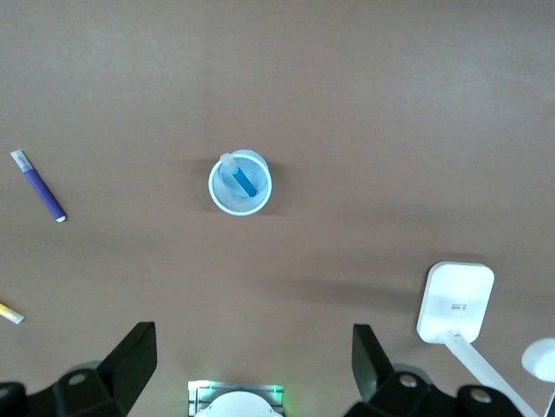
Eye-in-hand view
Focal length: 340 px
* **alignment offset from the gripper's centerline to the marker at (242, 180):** Left by 45 mm and up by 63 mm
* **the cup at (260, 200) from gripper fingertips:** 350 mm
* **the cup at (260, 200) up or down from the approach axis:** Up
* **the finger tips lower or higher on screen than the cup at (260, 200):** Lower
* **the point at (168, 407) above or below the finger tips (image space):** Below
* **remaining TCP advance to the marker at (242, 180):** 384 mm
